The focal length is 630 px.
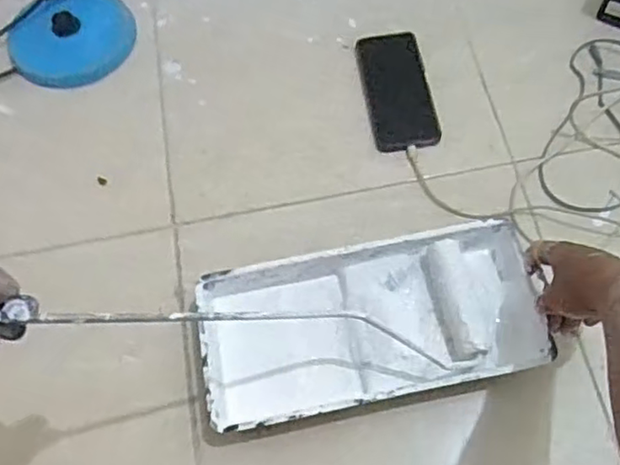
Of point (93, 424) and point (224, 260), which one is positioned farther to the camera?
point (224, 260)

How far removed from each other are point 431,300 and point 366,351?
83mm

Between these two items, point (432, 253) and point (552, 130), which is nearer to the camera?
point (432, 253)

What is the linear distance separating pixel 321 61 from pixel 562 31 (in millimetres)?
317

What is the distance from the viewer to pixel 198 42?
2.768 ft

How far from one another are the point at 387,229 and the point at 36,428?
416 mm

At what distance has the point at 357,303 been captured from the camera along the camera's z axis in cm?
64.4

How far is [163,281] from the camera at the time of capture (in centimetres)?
70.8

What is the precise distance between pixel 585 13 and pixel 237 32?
46.4cm

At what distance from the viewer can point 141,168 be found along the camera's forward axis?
2.510ft

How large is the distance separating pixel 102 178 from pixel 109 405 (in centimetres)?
26.1

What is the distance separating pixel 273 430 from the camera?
1.907 ft

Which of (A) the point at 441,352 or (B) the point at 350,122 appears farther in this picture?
(B) the point at 350,122

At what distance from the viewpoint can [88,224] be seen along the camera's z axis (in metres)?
0.720

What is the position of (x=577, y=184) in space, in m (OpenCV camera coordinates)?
(0.310, -0.055, 0.714)

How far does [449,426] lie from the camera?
60.4cm

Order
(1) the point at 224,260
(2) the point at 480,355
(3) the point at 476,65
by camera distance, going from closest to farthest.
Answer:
(2) the point at 480,355 < (1) the point at 224,260 < (3) the point at 476,65

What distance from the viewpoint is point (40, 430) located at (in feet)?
2.135

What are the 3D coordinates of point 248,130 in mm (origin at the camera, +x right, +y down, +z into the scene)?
(-76, -125, 787)

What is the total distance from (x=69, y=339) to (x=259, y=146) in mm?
307

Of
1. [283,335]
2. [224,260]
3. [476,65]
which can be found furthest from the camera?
[476,65]

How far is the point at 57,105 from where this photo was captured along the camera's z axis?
81.0 cm

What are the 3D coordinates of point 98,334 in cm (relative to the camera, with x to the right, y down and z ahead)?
(-22.7, 11.0, 69.8)
